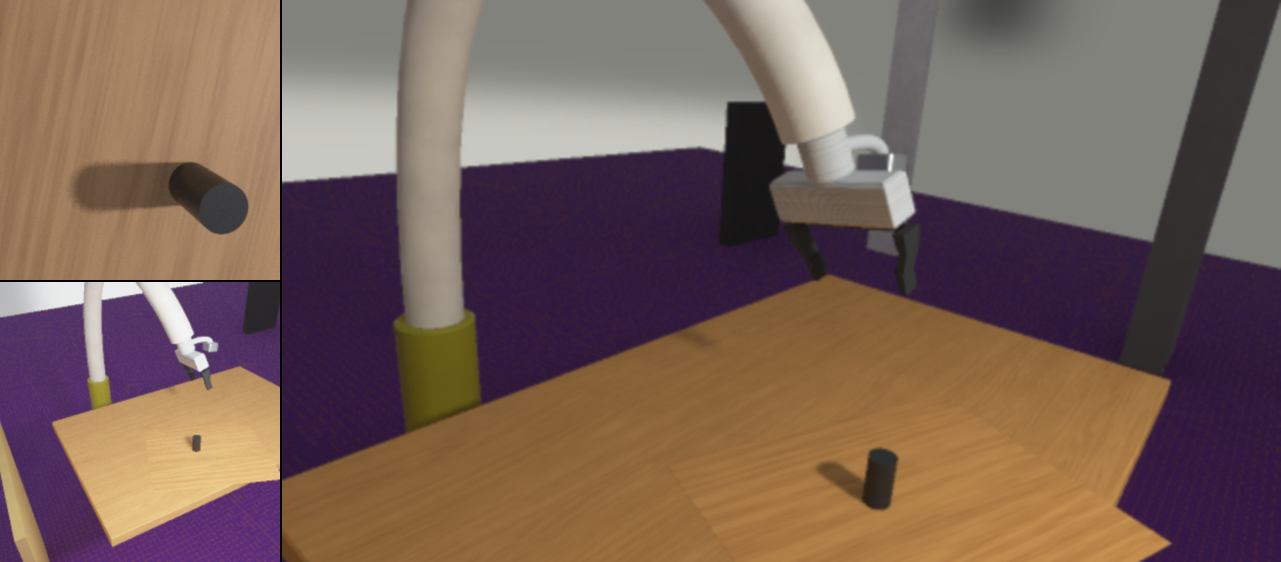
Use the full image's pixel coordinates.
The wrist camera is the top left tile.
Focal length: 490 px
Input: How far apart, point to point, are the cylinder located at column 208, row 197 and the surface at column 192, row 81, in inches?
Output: 2.8 in
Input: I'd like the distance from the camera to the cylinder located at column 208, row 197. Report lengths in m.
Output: 0.242 m
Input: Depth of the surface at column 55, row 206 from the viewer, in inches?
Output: 10.6 in
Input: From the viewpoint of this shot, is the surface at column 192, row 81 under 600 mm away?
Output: Yes
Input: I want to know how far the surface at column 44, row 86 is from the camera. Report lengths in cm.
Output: 25.6 cm
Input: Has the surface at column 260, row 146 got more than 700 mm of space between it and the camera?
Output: No
